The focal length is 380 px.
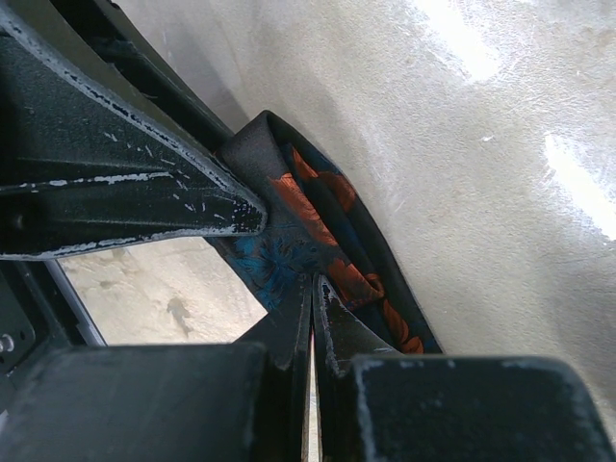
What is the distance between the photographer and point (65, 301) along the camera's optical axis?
25.9 centimetres

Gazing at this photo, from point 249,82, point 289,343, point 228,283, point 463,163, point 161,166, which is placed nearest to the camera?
point 289,343

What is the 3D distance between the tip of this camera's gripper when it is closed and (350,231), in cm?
2.5

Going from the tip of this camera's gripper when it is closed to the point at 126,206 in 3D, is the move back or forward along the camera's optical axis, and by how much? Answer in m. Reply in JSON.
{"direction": "back", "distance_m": 0.031}

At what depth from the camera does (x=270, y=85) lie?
0.165 metres

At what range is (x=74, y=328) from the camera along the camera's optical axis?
26.0cm

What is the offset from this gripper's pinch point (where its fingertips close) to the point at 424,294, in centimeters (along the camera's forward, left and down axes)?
(0.3, -4.5, 0.5)

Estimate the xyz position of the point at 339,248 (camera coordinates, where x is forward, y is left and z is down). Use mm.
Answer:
(140, -9, 4)

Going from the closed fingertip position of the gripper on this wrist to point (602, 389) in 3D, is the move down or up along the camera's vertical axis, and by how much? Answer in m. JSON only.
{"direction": "down", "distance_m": 0.036}

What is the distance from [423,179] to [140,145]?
0.326 feet

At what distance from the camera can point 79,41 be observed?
0.302 feet

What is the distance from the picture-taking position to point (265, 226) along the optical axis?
0.135 m

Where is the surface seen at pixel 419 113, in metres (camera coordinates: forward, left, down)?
(0.142, -0.039, -0.047)

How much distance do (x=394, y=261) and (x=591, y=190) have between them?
7.1 centimetres

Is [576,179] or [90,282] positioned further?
[90,282]

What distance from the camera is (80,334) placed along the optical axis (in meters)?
0.260

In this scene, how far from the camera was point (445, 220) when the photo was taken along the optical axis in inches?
5.69

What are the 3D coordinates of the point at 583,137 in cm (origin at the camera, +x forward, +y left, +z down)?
(12.2, -8.8, -3.3)

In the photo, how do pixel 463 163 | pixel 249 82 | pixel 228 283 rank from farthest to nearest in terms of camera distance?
pixel 228 283 → pixel 249 82 → pixel 463 163

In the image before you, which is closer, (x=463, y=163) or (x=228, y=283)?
(x=463, y=163)

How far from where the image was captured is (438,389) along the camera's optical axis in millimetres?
31

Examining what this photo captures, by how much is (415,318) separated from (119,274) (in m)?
0.176

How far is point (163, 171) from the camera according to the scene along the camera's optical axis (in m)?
0.113

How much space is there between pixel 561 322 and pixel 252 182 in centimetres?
11.9

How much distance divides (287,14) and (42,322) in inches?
10.07

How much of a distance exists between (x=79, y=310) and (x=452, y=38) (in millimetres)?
271

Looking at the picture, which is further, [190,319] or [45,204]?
[190,319]
